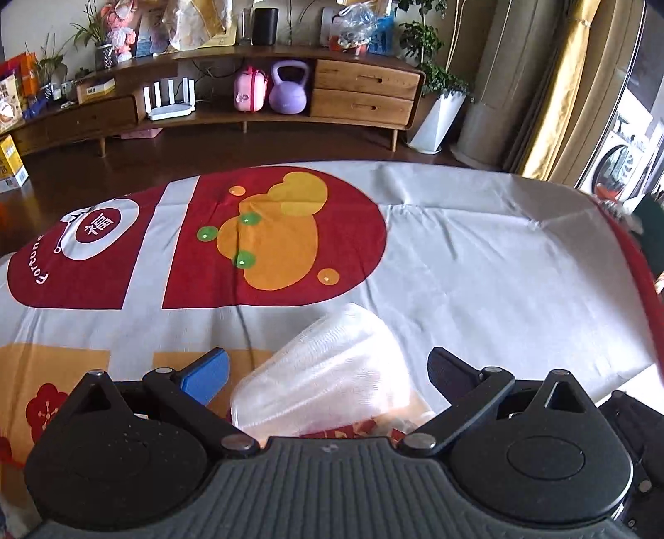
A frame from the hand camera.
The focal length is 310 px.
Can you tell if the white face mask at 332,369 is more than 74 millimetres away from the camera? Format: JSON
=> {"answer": true}
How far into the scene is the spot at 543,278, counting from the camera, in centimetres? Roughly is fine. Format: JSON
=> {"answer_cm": 32}
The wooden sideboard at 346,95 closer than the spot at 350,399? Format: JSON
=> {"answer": false}
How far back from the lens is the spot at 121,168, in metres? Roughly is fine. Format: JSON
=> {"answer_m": 1.19}
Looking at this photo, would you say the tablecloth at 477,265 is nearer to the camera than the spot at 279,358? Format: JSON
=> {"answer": false}
